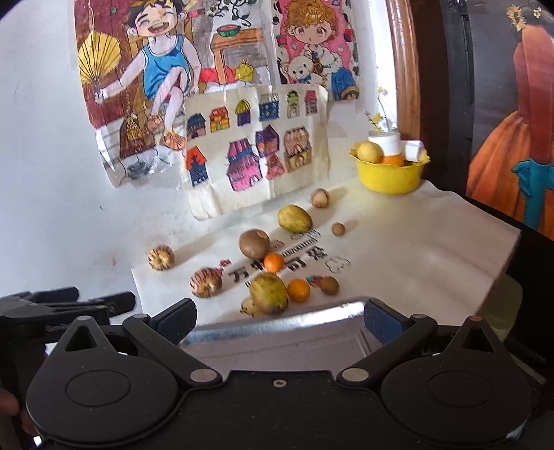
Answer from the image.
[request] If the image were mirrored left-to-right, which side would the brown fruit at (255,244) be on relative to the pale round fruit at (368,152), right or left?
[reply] Right
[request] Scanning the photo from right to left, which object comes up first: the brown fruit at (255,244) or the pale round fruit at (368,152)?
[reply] The pale round fruit
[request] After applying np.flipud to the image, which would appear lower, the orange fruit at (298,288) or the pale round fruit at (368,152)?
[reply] The pale round fruit
